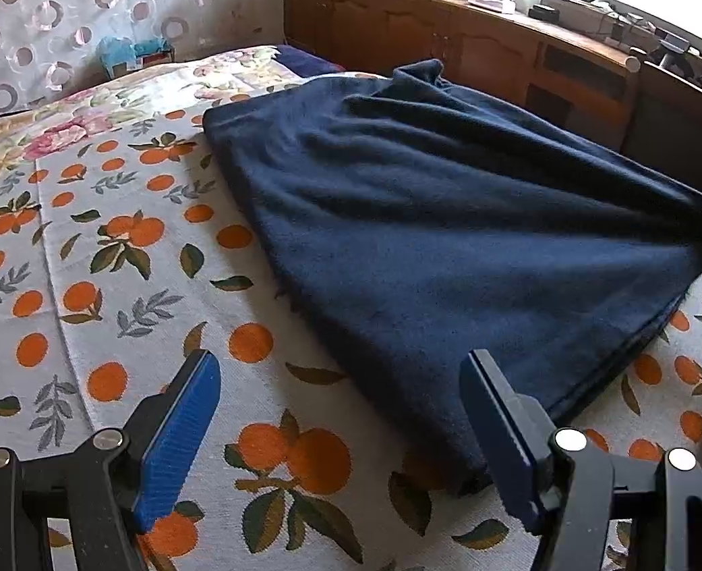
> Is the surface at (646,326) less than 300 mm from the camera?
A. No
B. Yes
B. Yes
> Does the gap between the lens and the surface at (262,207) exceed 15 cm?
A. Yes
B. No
A. Yes
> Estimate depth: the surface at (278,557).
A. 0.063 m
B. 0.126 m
B. 0.126 m
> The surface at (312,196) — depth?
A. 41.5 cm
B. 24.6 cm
B. 24.6 cm
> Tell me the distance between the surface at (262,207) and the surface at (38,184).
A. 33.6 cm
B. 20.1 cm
B. 20.1 cm
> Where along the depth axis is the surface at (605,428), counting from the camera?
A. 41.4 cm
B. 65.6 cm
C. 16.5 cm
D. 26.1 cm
C. 16.5 cm
